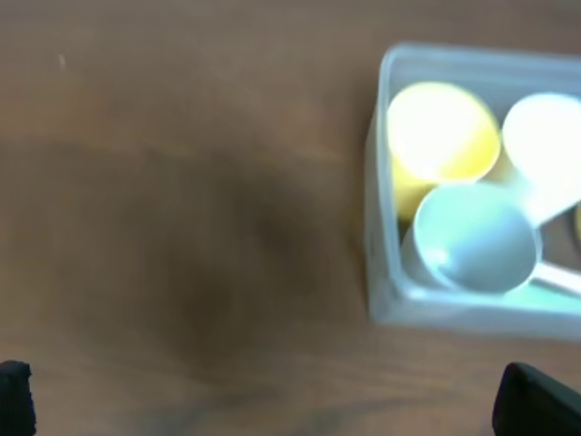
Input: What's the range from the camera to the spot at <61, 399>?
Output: ~32.2cm
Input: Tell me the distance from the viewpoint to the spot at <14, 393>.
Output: ~8.8cm
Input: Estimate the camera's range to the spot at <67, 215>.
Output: ~37.9cm
